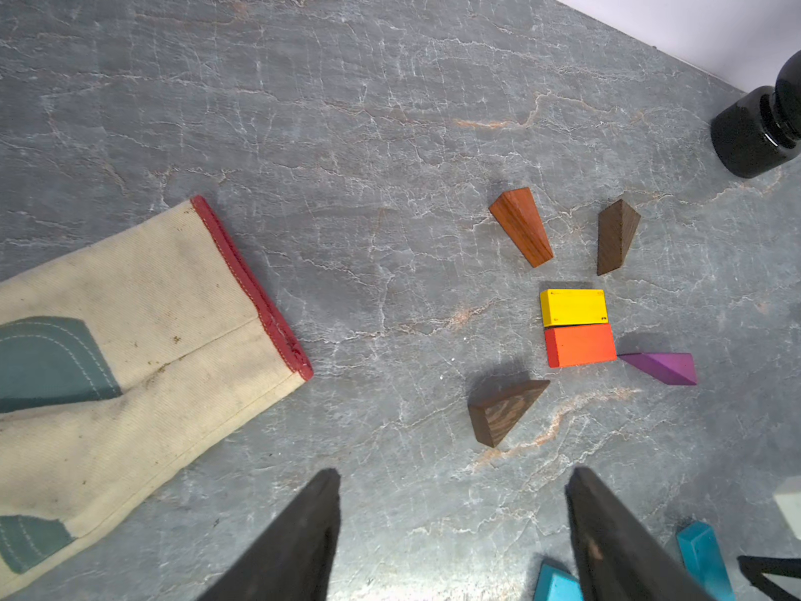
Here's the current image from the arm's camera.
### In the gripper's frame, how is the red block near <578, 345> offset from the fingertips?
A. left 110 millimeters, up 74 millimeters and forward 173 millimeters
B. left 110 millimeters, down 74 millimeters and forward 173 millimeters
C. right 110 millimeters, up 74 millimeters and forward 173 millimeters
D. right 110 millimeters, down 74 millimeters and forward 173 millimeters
D.

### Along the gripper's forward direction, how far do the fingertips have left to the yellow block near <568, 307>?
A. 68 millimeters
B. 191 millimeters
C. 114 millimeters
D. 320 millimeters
B.

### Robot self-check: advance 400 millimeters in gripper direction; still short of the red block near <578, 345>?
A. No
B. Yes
A.

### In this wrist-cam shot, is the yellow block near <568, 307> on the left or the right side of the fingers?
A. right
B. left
A.

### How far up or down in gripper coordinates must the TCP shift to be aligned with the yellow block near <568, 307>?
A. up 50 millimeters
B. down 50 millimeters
B.

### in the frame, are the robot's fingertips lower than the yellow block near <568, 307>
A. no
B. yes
B.

